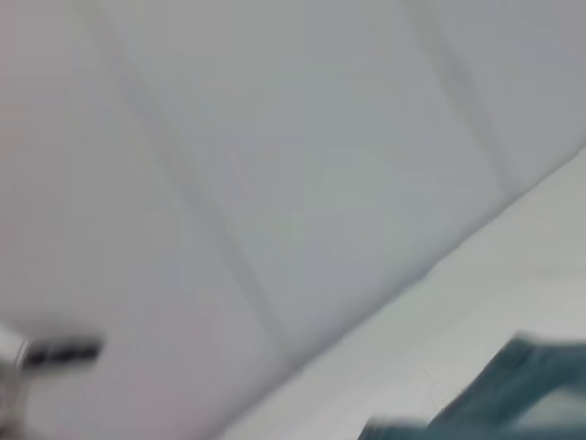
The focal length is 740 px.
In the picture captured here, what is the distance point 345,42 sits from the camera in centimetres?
98.3

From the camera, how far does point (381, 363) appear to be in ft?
2.65

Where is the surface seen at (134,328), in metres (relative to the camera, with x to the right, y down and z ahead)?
(-0.184, 0.126, 0.880)

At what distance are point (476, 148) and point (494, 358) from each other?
1.602 feet

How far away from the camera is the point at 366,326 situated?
0.95 meters

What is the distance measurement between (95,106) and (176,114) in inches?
3.72

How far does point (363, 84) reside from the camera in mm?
993

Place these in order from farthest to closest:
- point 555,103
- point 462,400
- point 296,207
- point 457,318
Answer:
point 555,103
point 296,207
point 457,318
point 462,400

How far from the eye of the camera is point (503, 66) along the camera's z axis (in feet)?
3.52

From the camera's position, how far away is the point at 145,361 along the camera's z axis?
34.80 inches

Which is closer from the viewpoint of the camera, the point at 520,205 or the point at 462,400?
the point at 462,400

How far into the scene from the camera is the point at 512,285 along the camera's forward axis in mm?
787

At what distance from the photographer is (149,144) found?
0.89m

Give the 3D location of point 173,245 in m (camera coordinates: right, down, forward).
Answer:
(-0.143, 0.030, 0.899)

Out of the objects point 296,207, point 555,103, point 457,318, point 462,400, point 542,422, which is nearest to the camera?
point 542,422

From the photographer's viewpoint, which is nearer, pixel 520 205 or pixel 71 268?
pixel 71 268

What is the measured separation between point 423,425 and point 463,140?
0.61m

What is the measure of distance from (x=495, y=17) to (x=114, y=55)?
0.55 metres

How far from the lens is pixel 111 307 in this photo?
34.29 inches

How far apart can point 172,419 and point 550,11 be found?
78.7 cm

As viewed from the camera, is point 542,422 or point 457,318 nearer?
point 542,422

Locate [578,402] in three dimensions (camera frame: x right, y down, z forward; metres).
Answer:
(0.169, 0.108, 0.444)

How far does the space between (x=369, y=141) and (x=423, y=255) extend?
0.569 ft
